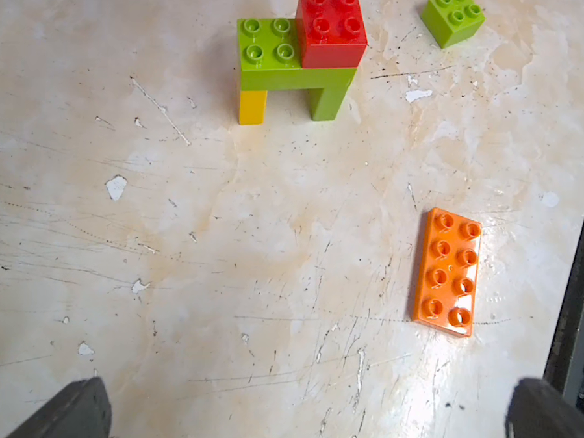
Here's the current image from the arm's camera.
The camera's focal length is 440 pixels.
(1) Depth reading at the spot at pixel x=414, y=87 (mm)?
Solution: 297
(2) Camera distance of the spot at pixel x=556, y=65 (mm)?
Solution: 320
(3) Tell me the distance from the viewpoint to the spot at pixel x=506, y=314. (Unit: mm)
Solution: 262
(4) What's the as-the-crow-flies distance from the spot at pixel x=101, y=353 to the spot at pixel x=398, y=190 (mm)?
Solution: 186
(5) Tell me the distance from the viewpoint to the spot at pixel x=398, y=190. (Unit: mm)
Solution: 274
